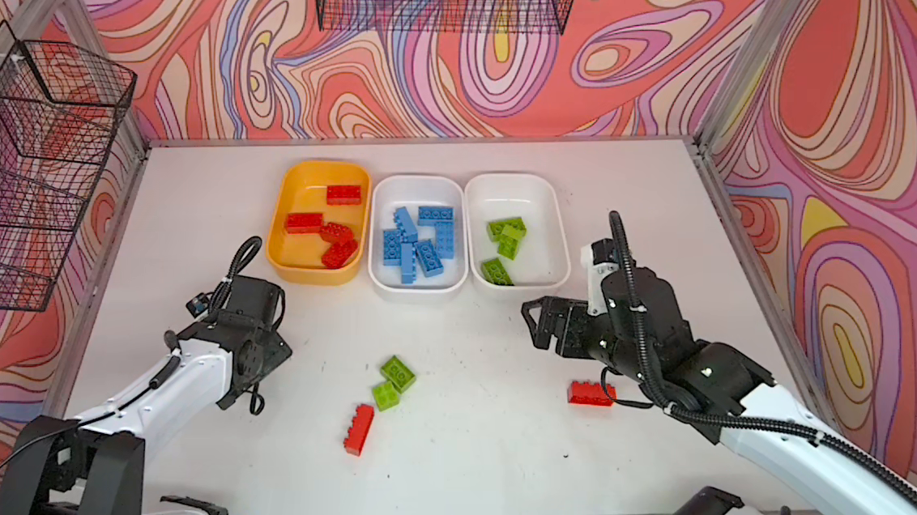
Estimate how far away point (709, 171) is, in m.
1.267
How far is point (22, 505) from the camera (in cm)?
42.6
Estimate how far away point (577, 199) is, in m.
1.149
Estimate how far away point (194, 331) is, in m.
0.654
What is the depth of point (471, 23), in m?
1.098
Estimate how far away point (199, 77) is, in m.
1.165
